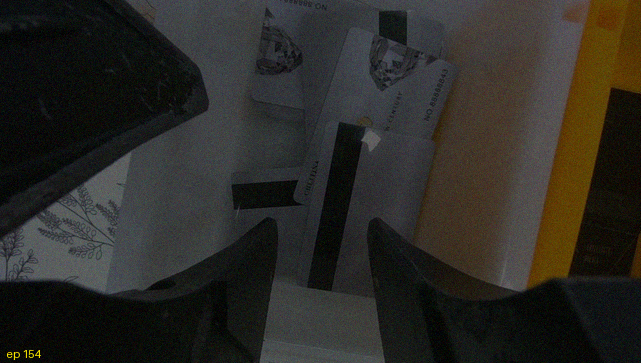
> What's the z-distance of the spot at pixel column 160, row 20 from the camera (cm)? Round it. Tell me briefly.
Approximately 16 cm.
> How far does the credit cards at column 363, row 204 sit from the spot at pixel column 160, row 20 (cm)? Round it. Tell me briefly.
About 14 cm apart.
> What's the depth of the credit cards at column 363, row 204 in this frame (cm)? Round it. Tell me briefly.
It's about 16 cm away.
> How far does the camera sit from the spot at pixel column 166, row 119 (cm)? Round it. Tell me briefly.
Around 7 cm.
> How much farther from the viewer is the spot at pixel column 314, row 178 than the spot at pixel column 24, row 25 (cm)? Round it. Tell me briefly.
11 cm, approximately.
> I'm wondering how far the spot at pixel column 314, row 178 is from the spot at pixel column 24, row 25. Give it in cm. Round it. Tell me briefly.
About 12 cm apart.
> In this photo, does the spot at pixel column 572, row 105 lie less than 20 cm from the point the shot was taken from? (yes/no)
Yes.
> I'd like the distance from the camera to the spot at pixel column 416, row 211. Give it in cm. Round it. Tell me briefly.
Roughly 16 cm.
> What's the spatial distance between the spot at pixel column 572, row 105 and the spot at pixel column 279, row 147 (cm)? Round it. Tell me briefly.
It's about 12 cm.
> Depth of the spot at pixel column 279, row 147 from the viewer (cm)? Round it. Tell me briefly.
I'd estimate 17 cm.
